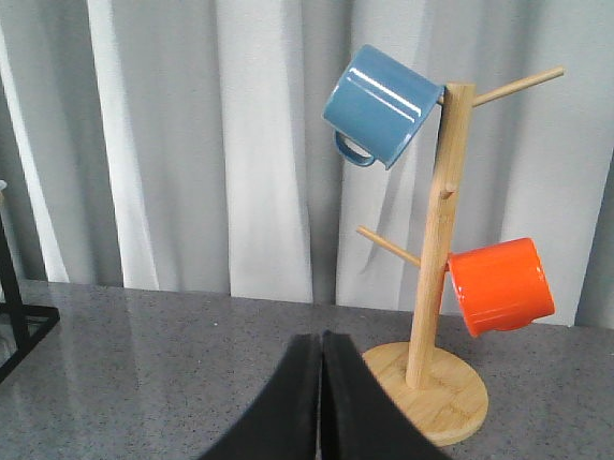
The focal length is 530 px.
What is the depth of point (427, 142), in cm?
53.6
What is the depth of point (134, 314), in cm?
61.5
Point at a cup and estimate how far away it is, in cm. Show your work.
Pixel: (380, 102)
Opposite edges: (336, 85), (413, 134)
Size in pixels = √((413 - 336)² + (134 - 85)²) = 91 px
True size ≈ 6.7 cm
Depth = focal length × true size / size in pixels = 530 × 6.7 / 91 = 39.0 cm
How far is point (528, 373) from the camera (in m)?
0.537
